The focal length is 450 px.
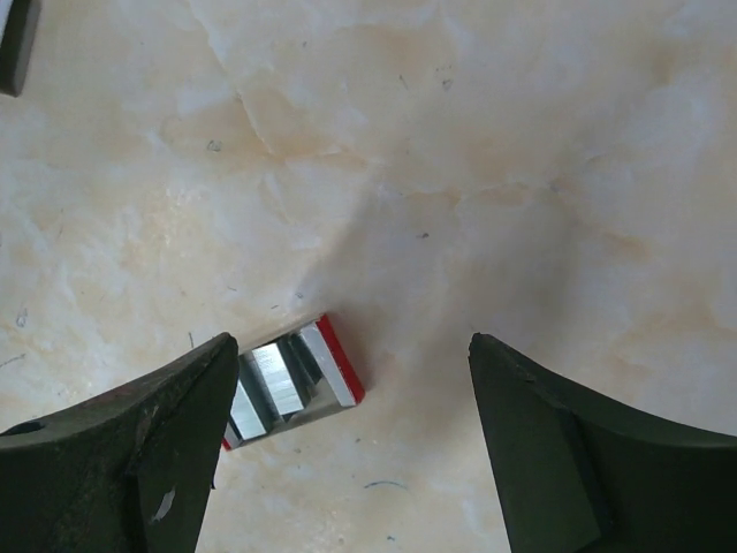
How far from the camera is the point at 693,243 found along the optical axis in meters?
0.14

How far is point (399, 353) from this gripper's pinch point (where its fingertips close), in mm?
33

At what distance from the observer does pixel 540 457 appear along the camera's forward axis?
0.09m

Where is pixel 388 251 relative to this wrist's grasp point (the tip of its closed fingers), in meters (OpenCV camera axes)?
(0.011, -0.031, 0.019)

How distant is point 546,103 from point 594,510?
0.397 ft

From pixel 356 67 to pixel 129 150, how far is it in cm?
9.8

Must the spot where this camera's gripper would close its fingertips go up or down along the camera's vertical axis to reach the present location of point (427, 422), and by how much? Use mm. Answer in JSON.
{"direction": "down", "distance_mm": 37}

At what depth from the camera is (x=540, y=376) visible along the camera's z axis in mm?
103

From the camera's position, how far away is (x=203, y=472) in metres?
0.12

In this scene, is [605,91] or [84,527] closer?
[84,527]

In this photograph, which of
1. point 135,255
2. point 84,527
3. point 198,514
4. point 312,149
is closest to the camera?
point 84,527

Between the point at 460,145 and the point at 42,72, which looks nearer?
the point at 460,145

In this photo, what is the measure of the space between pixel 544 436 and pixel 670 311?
9.2cm

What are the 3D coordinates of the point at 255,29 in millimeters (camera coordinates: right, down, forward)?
(-40, -89, 158)

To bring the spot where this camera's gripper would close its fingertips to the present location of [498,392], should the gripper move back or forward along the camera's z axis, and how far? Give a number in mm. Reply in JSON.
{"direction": "back", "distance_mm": 28}

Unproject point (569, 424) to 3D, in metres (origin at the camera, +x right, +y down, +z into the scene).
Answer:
(0.036, 0.026, 0.081)

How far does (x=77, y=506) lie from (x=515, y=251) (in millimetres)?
139

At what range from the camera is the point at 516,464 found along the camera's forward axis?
0.349ft

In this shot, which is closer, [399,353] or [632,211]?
[632,211]

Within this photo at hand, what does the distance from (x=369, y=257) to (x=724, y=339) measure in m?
0.12

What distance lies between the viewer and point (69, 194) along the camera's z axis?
191 millimetres

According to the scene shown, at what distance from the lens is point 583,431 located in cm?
7.6

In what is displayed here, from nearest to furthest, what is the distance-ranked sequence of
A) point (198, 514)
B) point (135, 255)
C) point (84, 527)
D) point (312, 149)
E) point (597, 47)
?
point (84, 527) → point (198, 514) → point (597, 47) → point (312, 149) → point (135, 255)

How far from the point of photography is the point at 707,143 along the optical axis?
138 millimetres

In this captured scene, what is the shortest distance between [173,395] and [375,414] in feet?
0.34

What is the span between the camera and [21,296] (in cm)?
21.1

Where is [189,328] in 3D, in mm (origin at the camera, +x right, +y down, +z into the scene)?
(-77, 21, 194)
